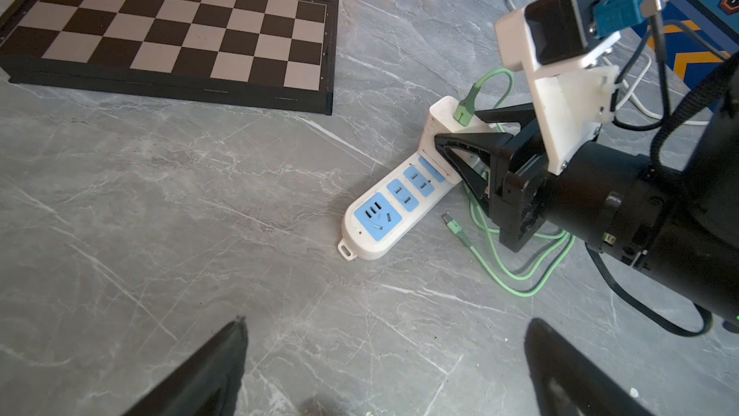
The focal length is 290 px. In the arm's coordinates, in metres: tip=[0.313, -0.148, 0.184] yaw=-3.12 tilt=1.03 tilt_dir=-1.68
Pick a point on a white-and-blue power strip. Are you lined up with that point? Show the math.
White-and-blue power strip: at (381, 218)
Where the gripper would land, going straight down: (344, 350)
Offset right in the picture ≈ 0.024 m
Offset up in the picture ≈ 0.098 m
Picture right, in the arm's axes = (cos(yaw), sin(yaw)) = (cos(-3.12), sin(-3.12)) = (-1.000, -0.022)
Picture up, in the arm's axes = (-sin(yaw), cos(yaw)) = (0.022, -1.000)
Move = offset right × picture right + offset up × picture up = 0.024 × (-1.000, -0.022) + 0.098 × (0.022, -1.000) = (-0.022, -0.099) m
Target = tip + move = (0.313, -0.148) + (-0.022, -0.099) = (0.291, -0.247) m
Length of the move = √((-0.022)² + (-0.099)²) = 0.101 m
Lined up (within 0.02 m)? 0.101 ≥ 0.02, so no
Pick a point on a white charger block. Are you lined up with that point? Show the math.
White charger block: at (443, 116)
Where the gripper would land, going straight down: (344, 350)
Offset right in the picture ≈ 0.067 m
Offset up in the picture ≈ 0.164 m
Picture right, in the arm's axes = (cos(yaw), sin(yaw)) = (cos(-3.12), sin(-3.12)) = (-1.000, -0.022)
Picture up, in the arm's axes = (-sin(yaw), cos(yaw)) = (0.022, -1.000)
Move = offset right × picture right + offset up × picture up = 0.067 × (-1.000, -0.022) + 0.164 × (0.022, -1.000) = (-0.063, -0.165) m
Target = tip + move = (0.313, -0.148) + (-0.063, -0.165) = (0.250, -0.313) m
Length of the move = √((-0.063)² + (-0.165)²) = 0.177 m
Lined up (within 0.02 m)? 0.177 ≥ 0.02, so no
